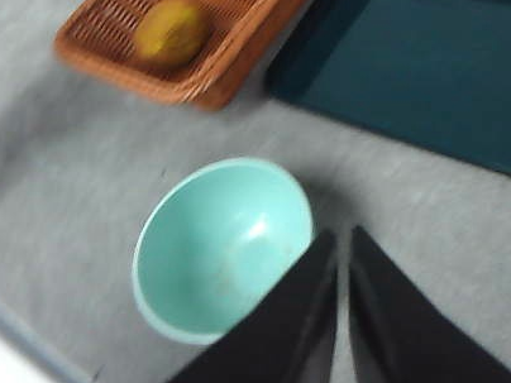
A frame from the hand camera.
To move the yellowish fruit near x=172, y=32 closer to the middle of the picture, which way would it have to go, left or right?
=> Right.
If this photo were flipped horizontally, which side would the plate near x=457, y=67 be on, right or left?
=> Left.
